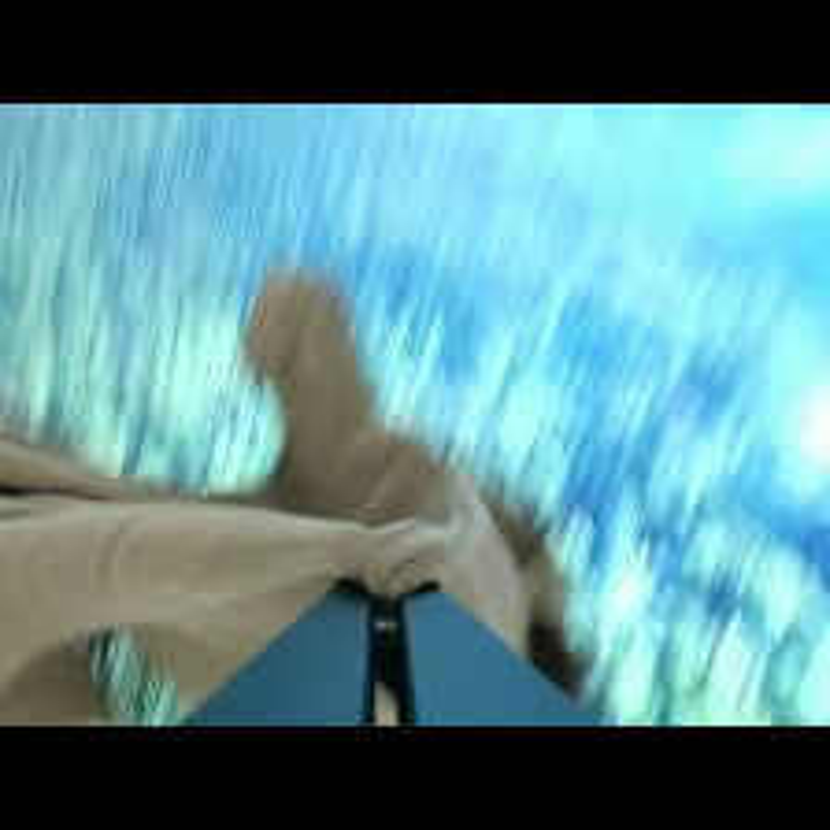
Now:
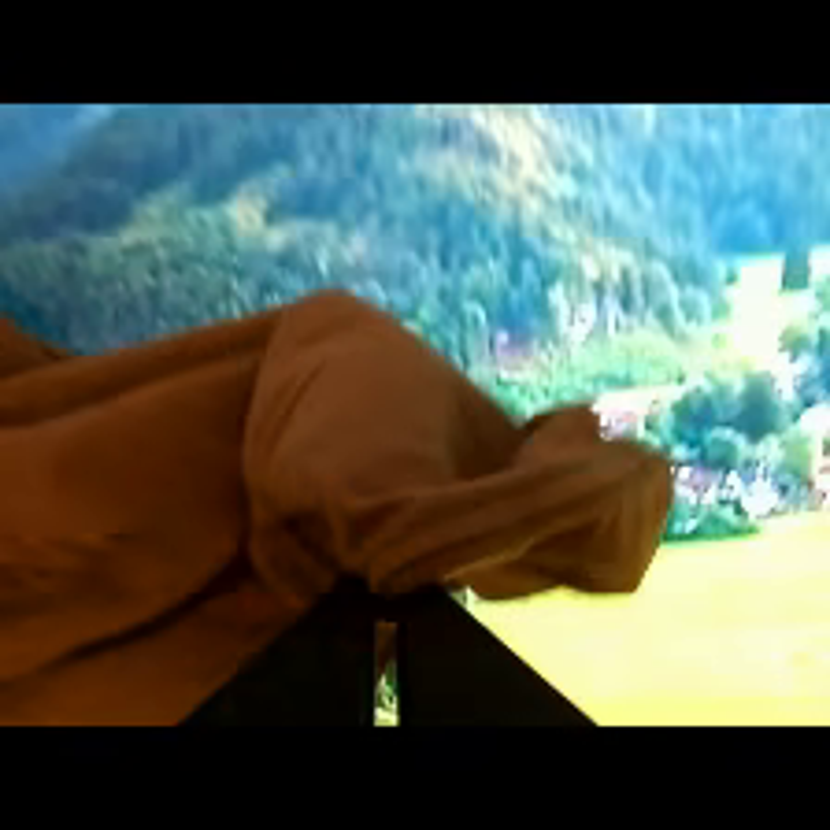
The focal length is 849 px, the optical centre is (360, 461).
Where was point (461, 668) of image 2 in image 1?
on the gripper
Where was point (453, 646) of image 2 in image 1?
on the gripper
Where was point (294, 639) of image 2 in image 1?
on the gripper
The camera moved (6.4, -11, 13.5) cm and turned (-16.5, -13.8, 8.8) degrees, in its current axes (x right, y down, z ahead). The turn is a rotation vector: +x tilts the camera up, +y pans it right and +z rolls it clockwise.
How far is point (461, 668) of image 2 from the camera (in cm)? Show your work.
In image 1: it moves with the camera, so can't triangulate
Depth by eye ≈ 11.7 cm
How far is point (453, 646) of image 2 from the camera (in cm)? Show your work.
In image 1: it moves with the camera, so can't triangulate
Depth by eye ≈ 12.4 cm
